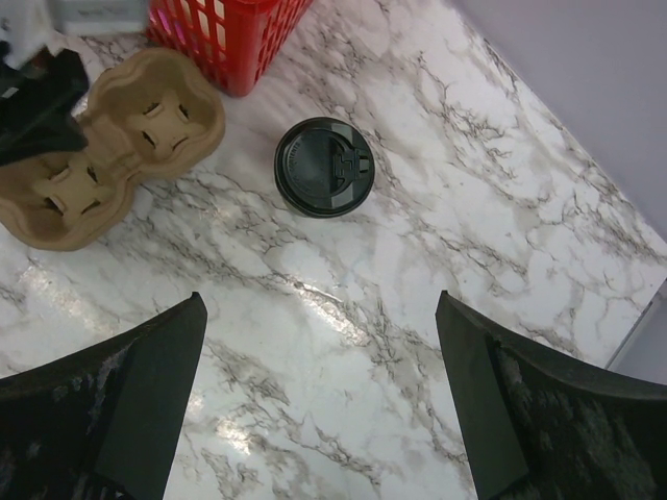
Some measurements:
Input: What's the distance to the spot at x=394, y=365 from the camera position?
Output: Depth: 478mm.
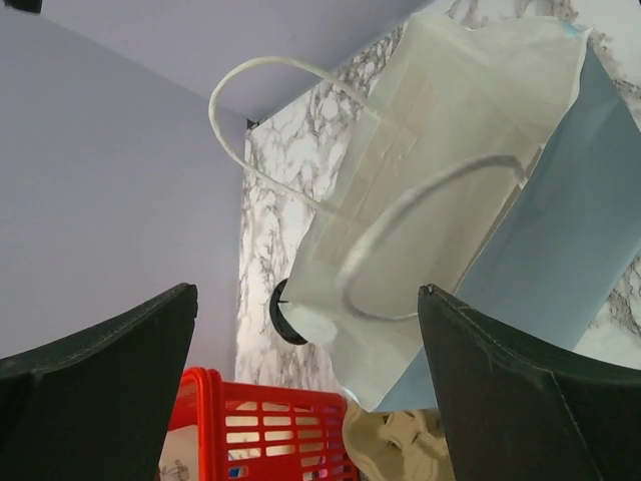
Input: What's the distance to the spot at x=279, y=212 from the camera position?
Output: Depth: 759mm.
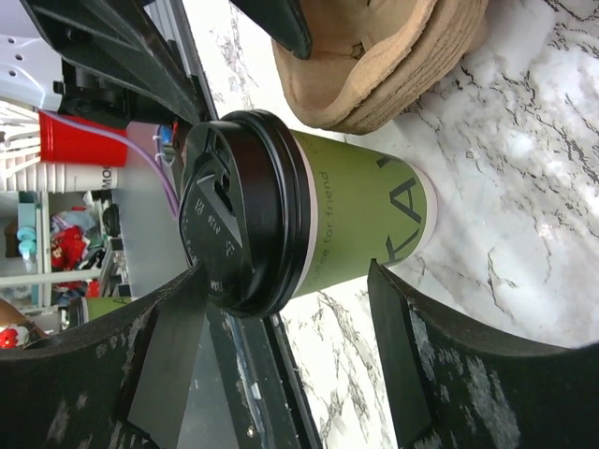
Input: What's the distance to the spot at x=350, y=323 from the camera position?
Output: Depth: 261mm.
